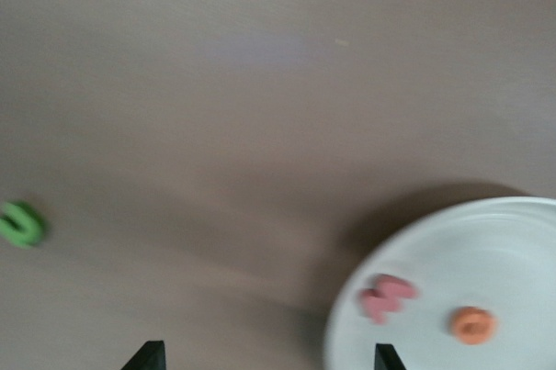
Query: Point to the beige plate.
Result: [515, 257]
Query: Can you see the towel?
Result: No.
